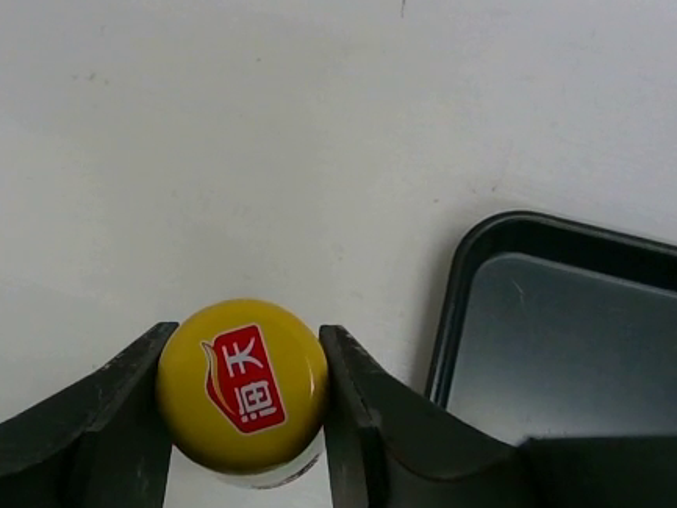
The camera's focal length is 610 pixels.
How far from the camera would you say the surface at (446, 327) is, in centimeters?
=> 30.5
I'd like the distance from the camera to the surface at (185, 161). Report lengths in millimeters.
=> 350
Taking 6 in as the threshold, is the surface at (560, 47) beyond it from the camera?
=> yes
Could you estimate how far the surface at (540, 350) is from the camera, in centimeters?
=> 32.7
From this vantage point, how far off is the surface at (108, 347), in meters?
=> 0.312
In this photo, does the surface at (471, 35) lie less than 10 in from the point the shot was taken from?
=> no
